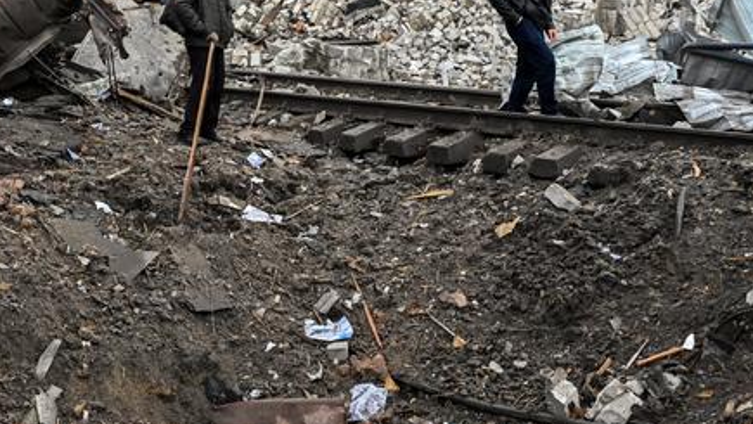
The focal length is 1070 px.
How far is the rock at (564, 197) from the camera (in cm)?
652.0
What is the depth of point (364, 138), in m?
8.414
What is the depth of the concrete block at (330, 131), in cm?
868.8
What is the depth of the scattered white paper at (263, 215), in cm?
710.2
